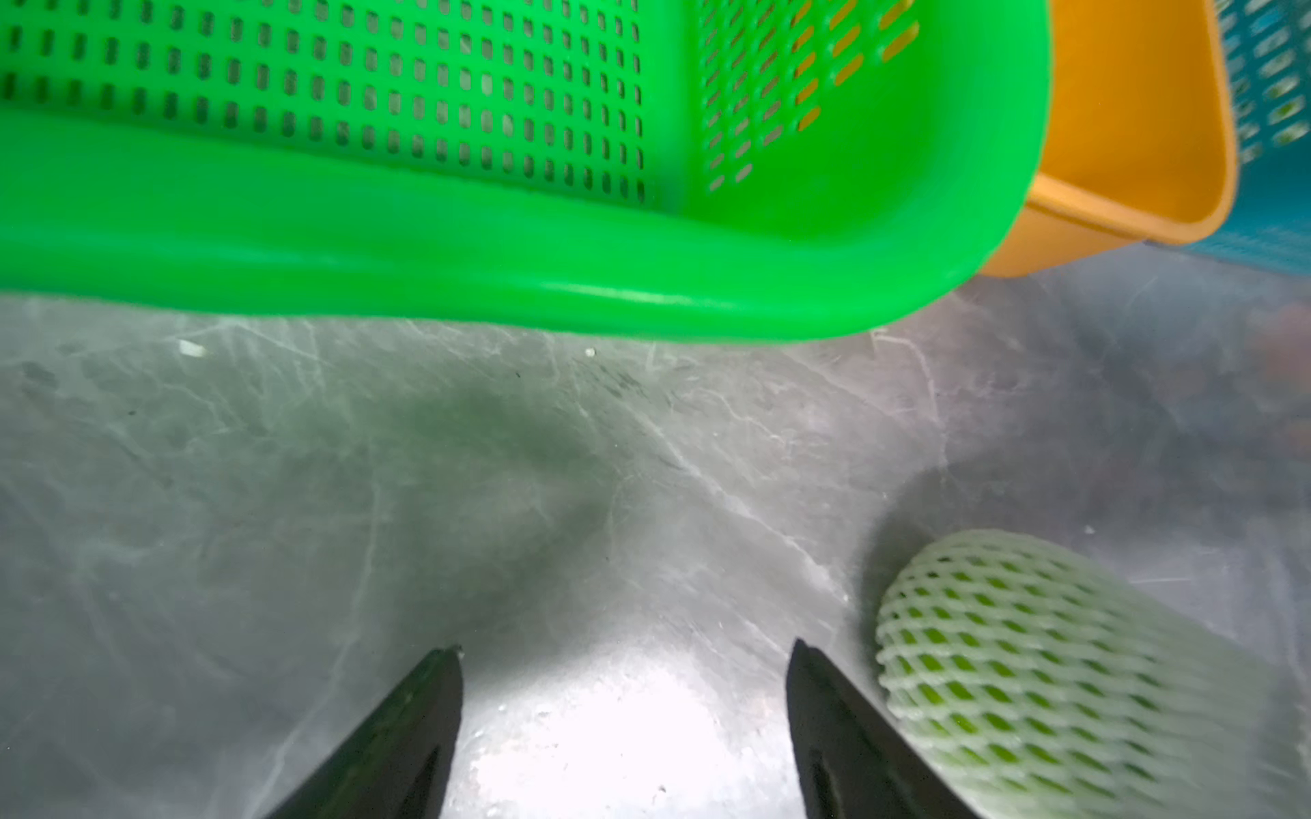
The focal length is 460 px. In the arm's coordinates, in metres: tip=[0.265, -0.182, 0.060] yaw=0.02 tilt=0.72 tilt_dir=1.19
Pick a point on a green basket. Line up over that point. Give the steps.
Green basket: at (685, 168)
Going straight down, the gripper lands at: (583, 618)
Offset right in the image ≈ 0.031 m
Offset up in the image ≈ 0.140 m
Image right, in the arm's axes = (cos(yaw), sin(yaw)) = (cos(0.02), sin(0.02)) = (1.000, 0.020)
Image up, in the arm's axes = (-sin(yaw), cos(yaw)) = (-0.020, 1.000)
Move = offset right × image right + offset up × image up = 0.031 × (1.000, 0.020) + 0.140 × (-0.020, 1.000) = (0.028, 0.141) m
New position = tip + move = (0.265, -0.182) + (0.028, 0.141) = (0.293, -0.041) m
Distance to move = √(0.028² + 0.141²) = 0.144 m
Lined up already (within 0.02 m)? 0.144 ≥ 0.02, so no
